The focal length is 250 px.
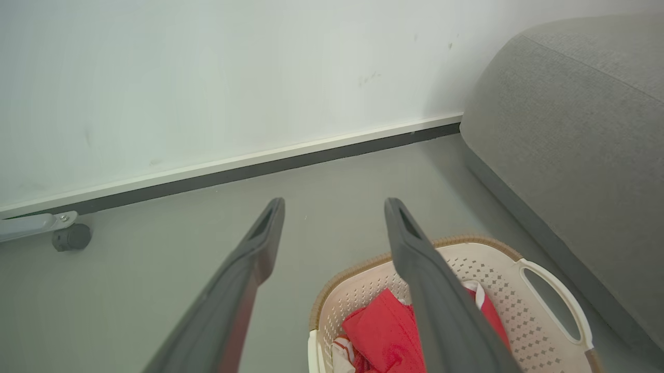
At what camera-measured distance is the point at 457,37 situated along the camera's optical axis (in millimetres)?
528

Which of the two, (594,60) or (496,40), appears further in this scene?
(496,40)

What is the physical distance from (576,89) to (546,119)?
0.051 m

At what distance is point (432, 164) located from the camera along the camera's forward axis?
0.657m

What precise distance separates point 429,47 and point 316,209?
42.6 cm

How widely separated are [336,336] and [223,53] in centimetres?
49.6

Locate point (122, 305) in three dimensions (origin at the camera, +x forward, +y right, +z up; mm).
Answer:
(445, -387, -197)

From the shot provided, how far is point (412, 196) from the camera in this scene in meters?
0.600

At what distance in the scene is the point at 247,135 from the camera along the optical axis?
55.8 centimetres

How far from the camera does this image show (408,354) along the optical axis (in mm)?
331

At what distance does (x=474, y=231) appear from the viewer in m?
0.524

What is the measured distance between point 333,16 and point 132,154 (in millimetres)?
481

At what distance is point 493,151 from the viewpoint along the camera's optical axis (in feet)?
1.553

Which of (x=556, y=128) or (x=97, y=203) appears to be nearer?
(x=556, y=128)

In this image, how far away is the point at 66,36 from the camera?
0.343 m

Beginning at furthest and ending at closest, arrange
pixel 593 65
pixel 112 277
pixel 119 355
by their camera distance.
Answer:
pixel 112 277 → pixel 119 355 → pixel 593 65

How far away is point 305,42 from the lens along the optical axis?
0.455 m

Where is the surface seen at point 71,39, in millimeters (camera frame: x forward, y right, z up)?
(348, -395, 241)

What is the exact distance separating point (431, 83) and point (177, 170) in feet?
2.050

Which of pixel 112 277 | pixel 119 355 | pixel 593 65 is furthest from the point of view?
pixel 112 277

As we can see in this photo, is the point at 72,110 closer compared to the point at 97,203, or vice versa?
the point at 72,110

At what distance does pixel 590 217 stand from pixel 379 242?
331 mm

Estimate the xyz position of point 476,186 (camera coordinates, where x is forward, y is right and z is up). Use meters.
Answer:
(0.602, 0.344, 0.028)
